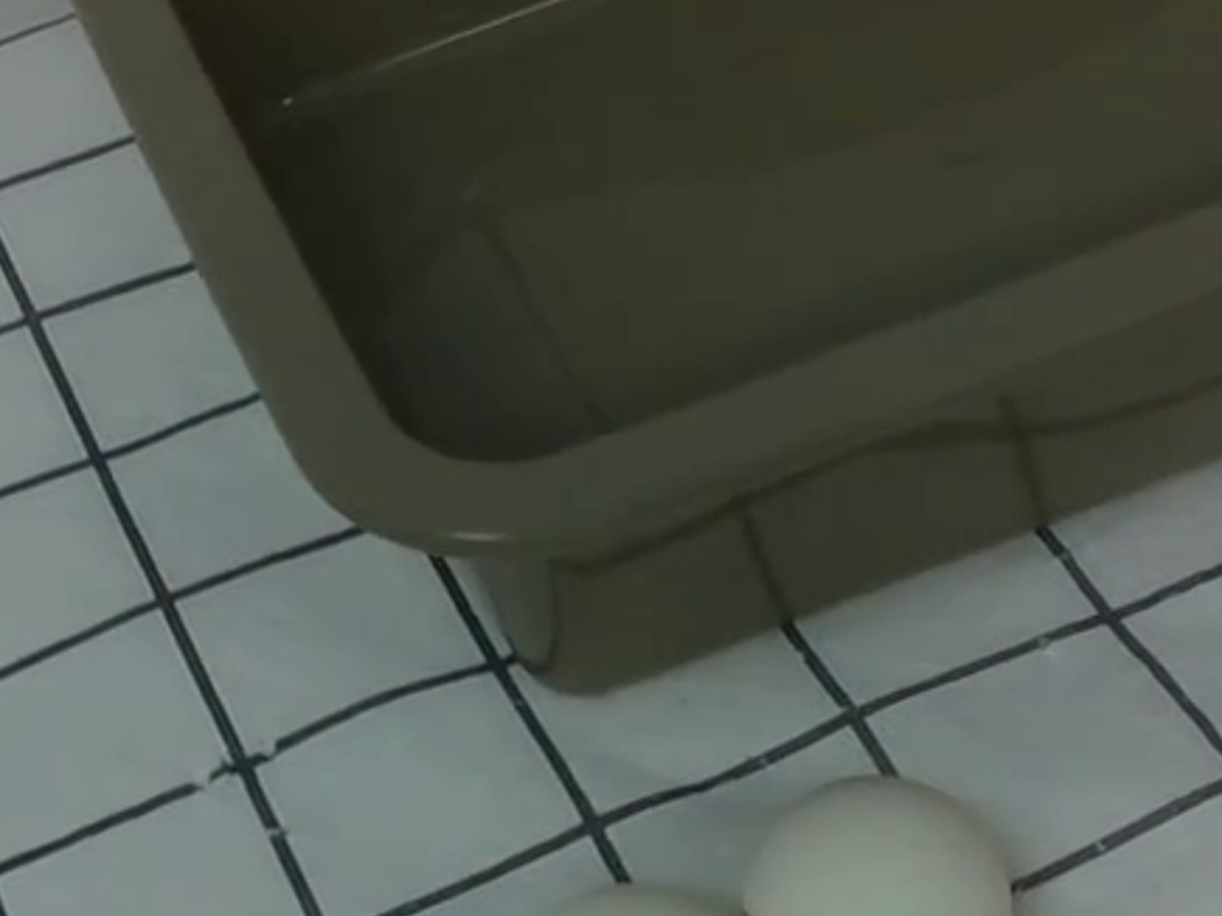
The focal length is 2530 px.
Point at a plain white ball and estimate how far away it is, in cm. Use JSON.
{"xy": [875, 878], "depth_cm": 36.7}
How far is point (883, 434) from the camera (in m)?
0.351
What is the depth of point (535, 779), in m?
0.424
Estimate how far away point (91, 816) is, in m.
0.431
